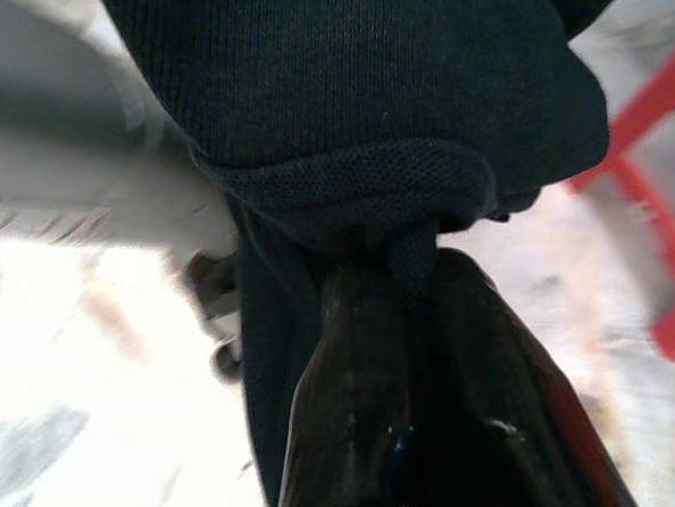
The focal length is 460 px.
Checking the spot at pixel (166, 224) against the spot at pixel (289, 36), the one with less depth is the spot at pixel (289, 36).
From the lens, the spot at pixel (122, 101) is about 18.0 cm away.
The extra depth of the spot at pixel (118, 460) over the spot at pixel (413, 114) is 58.1 cm.
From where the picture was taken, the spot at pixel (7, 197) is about 16.6 cm away.
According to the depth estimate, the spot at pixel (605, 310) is 63.0 cm from the camera.
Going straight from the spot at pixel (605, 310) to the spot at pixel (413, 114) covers 67.2 cm.
